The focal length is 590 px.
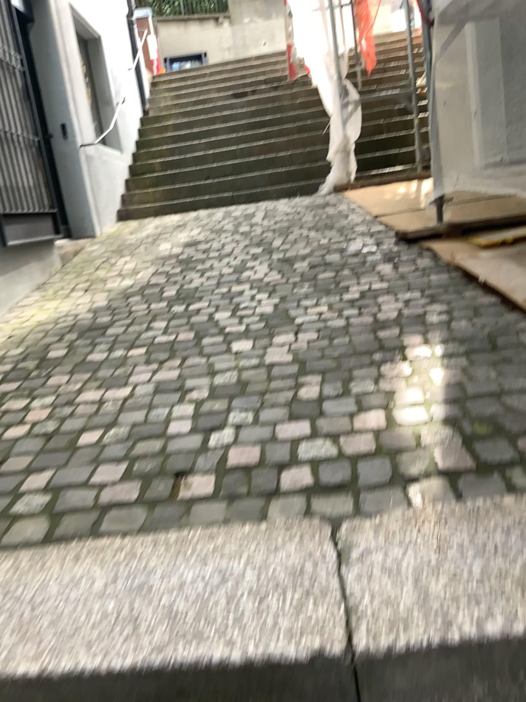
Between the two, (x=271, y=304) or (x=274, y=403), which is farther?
(x=271, y=304)

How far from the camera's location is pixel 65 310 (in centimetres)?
328

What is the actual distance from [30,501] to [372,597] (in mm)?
921

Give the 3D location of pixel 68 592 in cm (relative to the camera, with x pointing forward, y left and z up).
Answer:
(117, 39, -50)

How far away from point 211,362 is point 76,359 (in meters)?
0.64

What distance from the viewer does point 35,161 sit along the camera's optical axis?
13.3ft

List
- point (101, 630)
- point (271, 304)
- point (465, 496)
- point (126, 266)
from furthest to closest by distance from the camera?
point (126, 266) → point (271, 304) → point (465, 496) → point (101, 630)

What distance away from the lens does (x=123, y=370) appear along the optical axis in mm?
2285

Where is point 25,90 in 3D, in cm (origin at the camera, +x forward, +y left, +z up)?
(400, 161, 172)

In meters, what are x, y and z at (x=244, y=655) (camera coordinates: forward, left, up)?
(1.00, 0.03, -0.53)

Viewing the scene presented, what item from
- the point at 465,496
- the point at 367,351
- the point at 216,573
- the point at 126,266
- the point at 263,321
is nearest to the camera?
the point at 216,573

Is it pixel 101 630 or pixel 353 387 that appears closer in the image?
pixel 101 630

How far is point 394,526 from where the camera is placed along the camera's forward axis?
3.88ft

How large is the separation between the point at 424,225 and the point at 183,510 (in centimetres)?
265

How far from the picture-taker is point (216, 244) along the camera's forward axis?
14.0ft

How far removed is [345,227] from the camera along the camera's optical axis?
13.0 ft

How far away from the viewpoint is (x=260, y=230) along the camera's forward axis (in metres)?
4.41

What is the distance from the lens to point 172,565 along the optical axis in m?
1.20

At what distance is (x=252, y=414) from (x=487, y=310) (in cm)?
106

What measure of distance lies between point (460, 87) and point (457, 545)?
2.58m

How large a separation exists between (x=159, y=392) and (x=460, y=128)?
2144mm

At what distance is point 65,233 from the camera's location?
455 cm

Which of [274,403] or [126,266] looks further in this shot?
[126,266]
